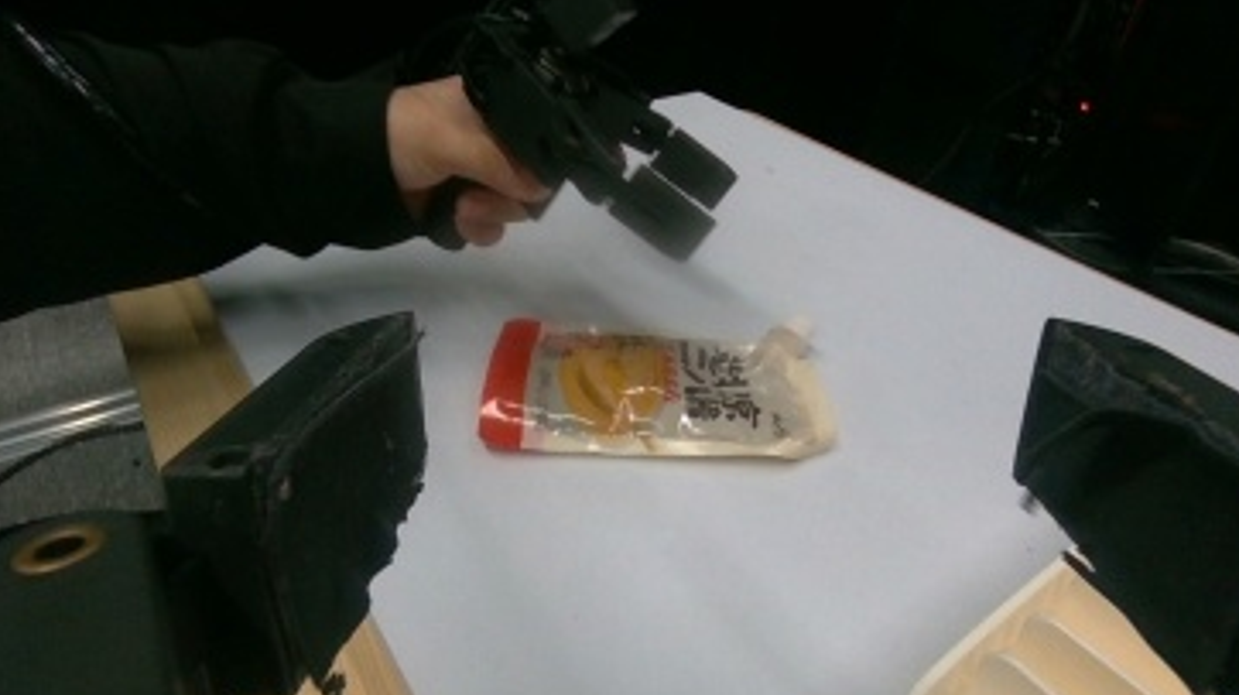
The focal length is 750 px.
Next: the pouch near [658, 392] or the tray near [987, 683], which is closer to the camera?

tray

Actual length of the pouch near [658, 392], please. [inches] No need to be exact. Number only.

7

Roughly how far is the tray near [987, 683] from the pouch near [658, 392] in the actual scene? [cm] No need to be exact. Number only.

18

